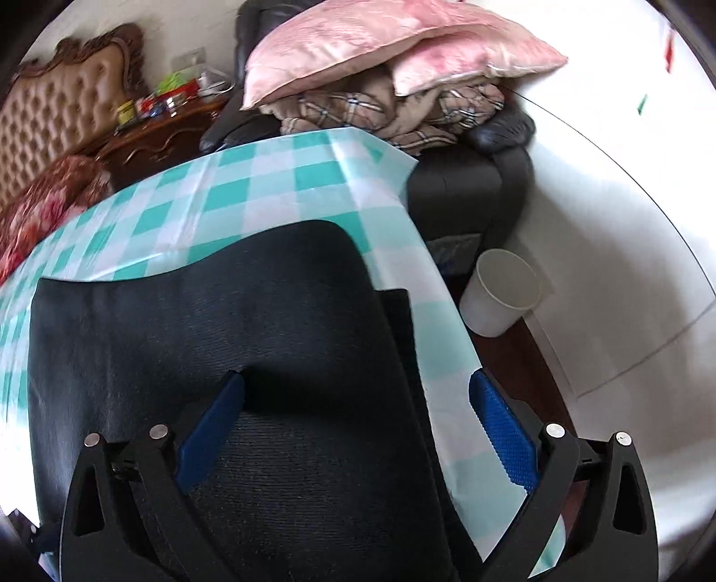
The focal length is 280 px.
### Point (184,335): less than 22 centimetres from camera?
Yes.

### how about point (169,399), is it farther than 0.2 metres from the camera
No.

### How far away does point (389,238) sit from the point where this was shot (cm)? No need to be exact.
24 centimetres.

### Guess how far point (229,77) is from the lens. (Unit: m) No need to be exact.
0.76 metres.

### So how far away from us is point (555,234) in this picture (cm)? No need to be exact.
66 centimetres.

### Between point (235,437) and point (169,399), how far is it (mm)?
44 millimetres.

